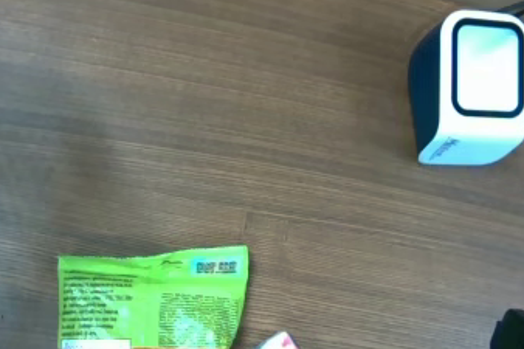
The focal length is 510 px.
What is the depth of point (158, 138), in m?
0.44
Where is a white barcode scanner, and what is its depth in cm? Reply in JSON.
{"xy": [468, 64], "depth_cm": 42.8}
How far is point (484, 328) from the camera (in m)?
0.43
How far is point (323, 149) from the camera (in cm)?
46.1
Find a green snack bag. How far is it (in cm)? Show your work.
Pixel: (152, 307)
Edge pixels: (58, 342), (231, 342)
Span in pixels = 231 - 58 = 173 px
Actual span: about 12.1 cm
Distance = focal length * actual span / span in pixels = 510 * 12.1 / 173 = 35.7 cm
